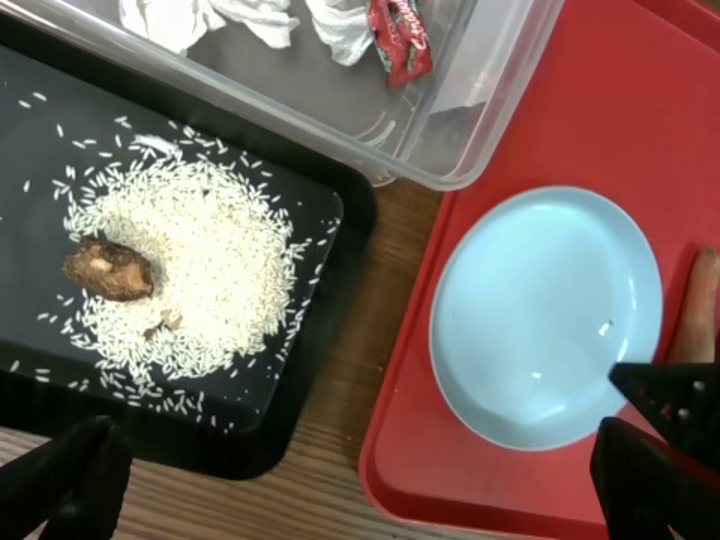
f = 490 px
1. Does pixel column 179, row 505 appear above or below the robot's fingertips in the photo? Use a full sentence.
Pixel column 179, row 505 appears below the robot's fingertips in the photo.
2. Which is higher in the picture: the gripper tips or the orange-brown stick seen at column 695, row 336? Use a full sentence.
The orange-brown stick seen at column 695, row 336 is higher in the picture.
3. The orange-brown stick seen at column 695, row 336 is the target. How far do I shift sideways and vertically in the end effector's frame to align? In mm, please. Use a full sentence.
The sideways and vertical offset from the gripper's axis to the orange-brown stick seen at column 695, row 336 is 257mm to the right and 136mm down.
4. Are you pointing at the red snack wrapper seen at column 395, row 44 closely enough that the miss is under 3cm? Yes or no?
no
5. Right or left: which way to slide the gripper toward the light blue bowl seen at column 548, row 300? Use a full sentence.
The light blue bowl seen at column 548, row 300 lies to the gripper's right.
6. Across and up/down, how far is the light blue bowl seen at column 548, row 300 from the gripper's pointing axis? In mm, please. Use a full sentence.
The sideways and vertical offset from the gripper's axis to the light blue bowl seen at column 548, row 300 is 136mm to the right and 102mm down.
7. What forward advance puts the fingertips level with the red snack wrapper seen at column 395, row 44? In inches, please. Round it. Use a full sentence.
The axial distance from the jaws to the red snack wrapper seen at column 395, row 44 is 9in.
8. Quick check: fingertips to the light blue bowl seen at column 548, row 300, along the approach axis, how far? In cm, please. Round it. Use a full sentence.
Along the gripper's pointing direction, the light blue bowl seen at column 548, row 300 lies ahead of the fingertips by 24cm.
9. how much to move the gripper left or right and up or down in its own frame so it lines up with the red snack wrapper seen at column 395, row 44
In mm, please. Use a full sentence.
In the end effector's frame, pointing the fingers straight at the red snack wrapper seen at column 395, row 44 calls for a shift of 19mm to the right and 67mm up.
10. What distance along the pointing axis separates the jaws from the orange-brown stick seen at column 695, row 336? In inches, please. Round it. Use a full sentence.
Ignoring sideways offset, the orange-brown stick seen at column 695, row 336 is ahead of the fingertips along the gripper's axis by 9in.
